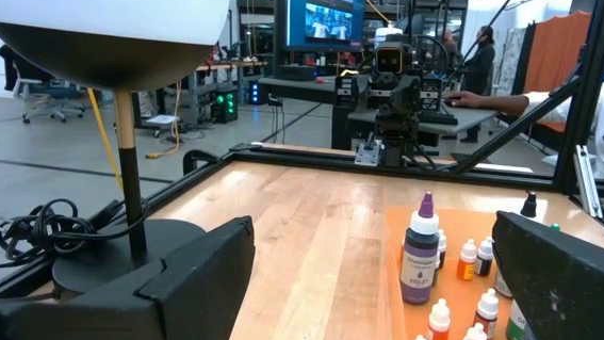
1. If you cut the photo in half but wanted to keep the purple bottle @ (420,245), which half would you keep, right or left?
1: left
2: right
2
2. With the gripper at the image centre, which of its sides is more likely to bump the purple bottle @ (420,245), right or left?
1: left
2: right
2
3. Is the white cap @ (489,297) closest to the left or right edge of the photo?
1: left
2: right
2
